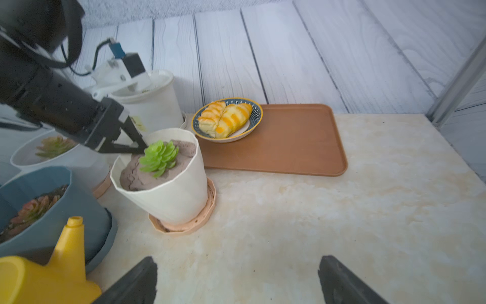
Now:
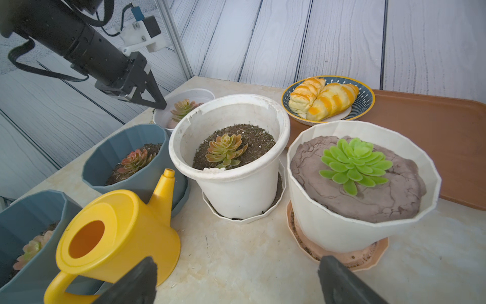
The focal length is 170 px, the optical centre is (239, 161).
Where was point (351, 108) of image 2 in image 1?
[249, 122]
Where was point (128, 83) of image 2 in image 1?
moved
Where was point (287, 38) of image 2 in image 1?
[186, 70]
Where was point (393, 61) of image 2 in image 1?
[268, 83]
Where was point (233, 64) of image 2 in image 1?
hidden
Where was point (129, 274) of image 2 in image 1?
on the gripper
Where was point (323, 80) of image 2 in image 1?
[224, 103]
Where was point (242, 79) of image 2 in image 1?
hidden
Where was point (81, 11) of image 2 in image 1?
moved
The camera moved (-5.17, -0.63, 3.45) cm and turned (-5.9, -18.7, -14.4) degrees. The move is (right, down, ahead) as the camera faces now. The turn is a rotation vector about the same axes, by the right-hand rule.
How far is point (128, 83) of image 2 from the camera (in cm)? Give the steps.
Same point in image 1: it moved, so can't triangulate
Depth by eye ≈ 27.7 cm
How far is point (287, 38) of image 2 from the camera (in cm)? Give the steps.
Same point in image 1: (186, 70)
Lens distortion: small, but non-square pixels can throw off triangulation
Depth by eye ≈ 48.2 cm
